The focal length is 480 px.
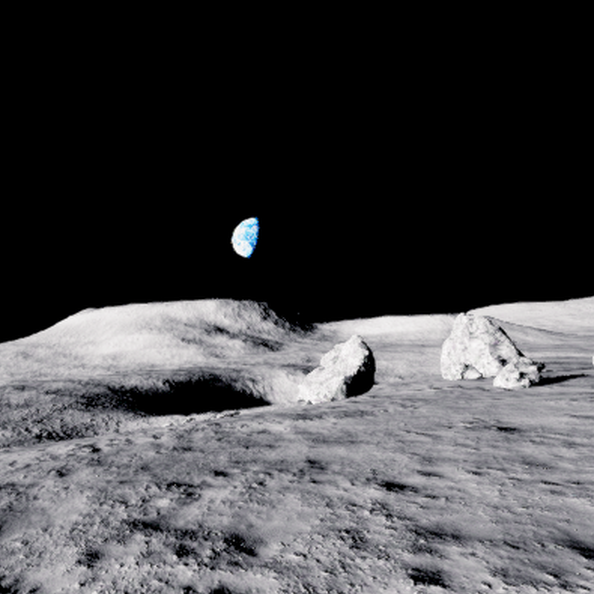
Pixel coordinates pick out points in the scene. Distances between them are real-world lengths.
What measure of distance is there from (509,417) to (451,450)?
15.4 ft

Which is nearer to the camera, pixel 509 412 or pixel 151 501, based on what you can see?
pixel 151 501

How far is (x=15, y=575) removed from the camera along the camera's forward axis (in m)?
5.77

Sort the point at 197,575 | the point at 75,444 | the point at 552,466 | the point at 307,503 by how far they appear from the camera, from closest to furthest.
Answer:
1. the point at 197,575
2. the point at 307,503
3. the point at 552,466
4. the point at 75,444

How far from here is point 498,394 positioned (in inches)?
838

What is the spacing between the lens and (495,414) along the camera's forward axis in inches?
607

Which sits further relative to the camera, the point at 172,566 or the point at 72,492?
the point at 72,492

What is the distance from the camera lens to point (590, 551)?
553 cm

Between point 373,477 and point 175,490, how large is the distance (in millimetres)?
3674

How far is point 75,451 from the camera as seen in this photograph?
15331 mm

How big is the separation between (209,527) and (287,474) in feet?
9.55

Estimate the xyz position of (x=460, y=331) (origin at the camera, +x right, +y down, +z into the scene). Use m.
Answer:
(14.06, 3.06, 43.15)

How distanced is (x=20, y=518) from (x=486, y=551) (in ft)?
23.9

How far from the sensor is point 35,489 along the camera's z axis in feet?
32.4

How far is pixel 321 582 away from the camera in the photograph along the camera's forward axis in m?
5.11

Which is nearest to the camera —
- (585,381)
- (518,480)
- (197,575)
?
(197,575)

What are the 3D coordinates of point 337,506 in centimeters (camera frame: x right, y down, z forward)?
(58, 318, 751)

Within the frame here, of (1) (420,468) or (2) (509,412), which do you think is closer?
(1) (420,468)

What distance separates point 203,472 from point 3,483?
15.3ft

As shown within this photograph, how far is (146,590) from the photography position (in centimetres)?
521

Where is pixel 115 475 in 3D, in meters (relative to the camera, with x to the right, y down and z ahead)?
(-4.10, 4.02, 10.67)

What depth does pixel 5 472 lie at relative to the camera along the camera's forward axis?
1224 cm

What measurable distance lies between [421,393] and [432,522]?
19.4 meters
